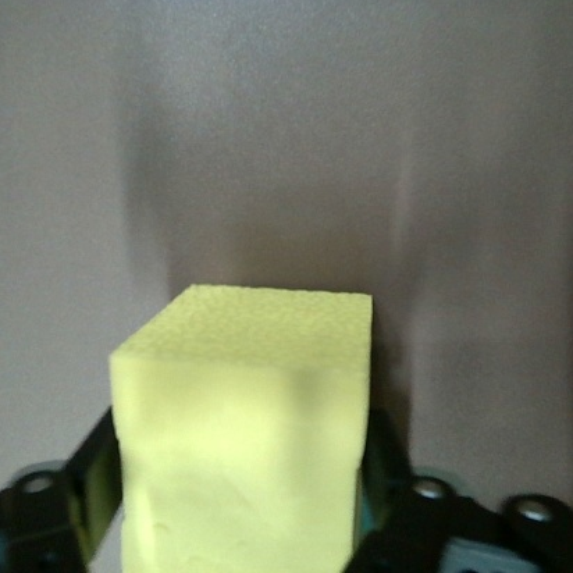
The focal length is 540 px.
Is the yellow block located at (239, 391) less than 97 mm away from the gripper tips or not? yes
